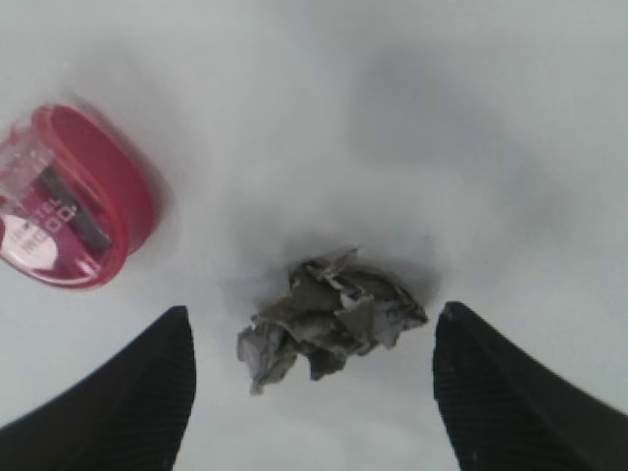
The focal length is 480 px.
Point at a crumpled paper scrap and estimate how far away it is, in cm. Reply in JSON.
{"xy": [331, 310], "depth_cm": 12.1}
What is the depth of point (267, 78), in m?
0.111
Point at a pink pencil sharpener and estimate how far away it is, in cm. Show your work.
Position in the image: (70, 202)
Edges: (79, 109), (79, 288)
Size in pixels = 288 − 109 = 179 px
Real size ≈ 4.3 cm
Depth = focal length × real size ÷ size in pixels = 480 × 4.3 ÷ 179 = 11.5 cm
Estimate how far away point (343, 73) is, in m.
0.109
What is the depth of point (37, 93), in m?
0.118
